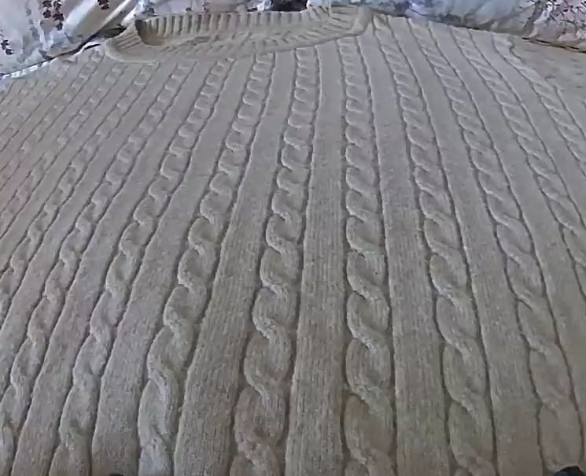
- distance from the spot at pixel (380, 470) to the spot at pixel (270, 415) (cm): 3
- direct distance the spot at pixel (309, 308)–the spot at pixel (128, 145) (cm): 14
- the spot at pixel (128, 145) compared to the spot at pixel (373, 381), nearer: spot at pixel (373, 381)
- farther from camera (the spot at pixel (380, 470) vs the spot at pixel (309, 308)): spot at pixel (309, 308)
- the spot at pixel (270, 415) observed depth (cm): 11
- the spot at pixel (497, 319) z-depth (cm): 12
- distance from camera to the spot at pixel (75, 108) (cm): 29
